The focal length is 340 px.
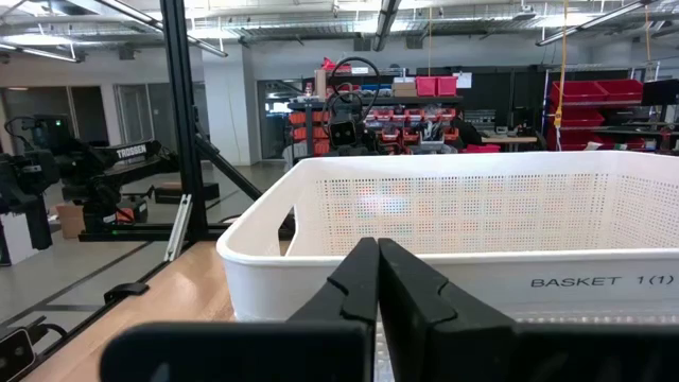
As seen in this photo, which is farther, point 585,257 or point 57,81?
point 57,81

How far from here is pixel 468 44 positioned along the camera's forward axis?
4814mm

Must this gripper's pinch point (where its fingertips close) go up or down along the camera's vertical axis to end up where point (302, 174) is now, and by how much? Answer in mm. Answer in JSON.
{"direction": "up", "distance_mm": 39}

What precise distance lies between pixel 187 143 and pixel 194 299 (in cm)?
34.8

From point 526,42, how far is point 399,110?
3611mm

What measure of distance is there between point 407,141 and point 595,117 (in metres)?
2.70

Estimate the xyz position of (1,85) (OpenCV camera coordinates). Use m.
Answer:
(-4.828, -1.532, 4.859)

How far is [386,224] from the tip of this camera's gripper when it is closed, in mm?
312

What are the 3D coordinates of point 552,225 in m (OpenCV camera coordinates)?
(0.251, 0.038, 0.405)

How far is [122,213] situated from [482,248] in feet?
2.72

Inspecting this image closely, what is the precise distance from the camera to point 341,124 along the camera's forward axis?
1.914 ft

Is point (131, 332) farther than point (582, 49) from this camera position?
No

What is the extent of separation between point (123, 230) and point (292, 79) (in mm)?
4800

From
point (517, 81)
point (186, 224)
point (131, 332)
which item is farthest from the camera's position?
point (517, 81)

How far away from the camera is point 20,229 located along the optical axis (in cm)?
274.3

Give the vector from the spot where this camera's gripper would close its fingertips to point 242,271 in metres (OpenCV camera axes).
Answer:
(-0.051, 0.013, 0.030)

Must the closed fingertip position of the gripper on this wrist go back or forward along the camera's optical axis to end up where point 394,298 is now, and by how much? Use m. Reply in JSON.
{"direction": "back", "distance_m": 0.029}

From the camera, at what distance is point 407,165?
1.341ft

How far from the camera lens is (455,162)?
0.41m

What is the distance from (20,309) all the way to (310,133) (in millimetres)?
2181

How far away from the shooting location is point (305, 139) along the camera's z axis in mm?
2775

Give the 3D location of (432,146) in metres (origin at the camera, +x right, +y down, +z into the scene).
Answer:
(0.605, -0.305, 2.269)

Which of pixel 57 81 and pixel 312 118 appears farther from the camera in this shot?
pixel 57 81

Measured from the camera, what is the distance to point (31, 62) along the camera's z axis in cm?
483.4

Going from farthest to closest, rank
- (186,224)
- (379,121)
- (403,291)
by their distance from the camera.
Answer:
(379,121), (186,224), (403,291)

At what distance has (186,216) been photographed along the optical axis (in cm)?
72.8

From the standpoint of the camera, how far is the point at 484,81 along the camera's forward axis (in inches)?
179.71
